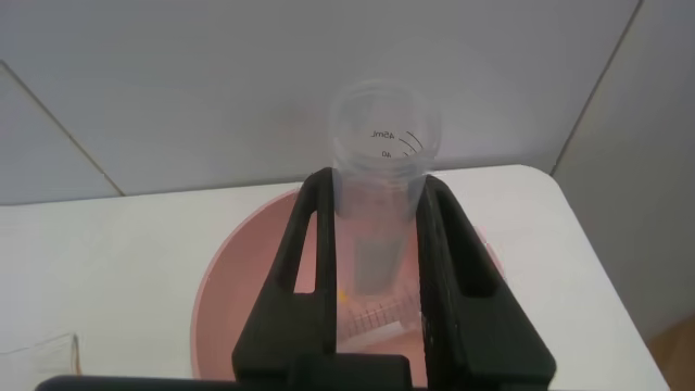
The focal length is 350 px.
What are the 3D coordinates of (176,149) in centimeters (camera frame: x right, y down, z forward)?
(-13.8, -4.1, 28.8)

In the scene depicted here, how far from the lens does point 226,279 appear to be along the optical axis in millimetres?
186

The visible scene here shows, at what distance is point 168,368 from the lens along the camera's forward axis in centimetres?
22.3

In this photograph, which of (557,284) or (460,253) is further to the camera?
(557,284)

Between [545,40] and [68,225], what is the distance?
1.334 feet

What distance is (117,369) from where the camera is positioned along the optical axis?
0.23 meters

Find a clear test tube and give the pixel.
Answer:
(387, 129)

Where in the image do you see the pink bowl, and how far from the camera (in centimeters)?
(240, 293), 19.2 centimeters

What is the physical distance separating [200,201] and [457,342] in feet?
0.94

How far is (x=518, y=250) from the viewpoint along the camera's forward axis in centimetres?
25.5

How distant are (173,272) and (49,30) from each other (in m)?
0.17

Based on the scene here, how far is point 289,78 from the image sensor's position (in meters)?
0.24

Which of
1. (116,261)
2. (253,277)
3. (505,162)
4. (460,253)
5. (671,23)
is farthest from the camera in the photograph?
(505,162)

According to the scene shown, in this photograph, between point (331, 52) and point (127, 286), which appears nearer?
point (331, 52)

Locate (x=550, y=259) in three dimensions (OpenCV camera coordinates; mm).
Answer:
(145, 42, 248)

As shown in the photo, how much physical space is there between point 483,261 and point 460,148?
0.23m

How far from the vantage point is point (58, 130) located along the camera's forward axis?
0.27m

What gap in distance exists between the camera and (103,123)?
10.43 inches

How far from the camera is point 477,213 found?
0.914ft
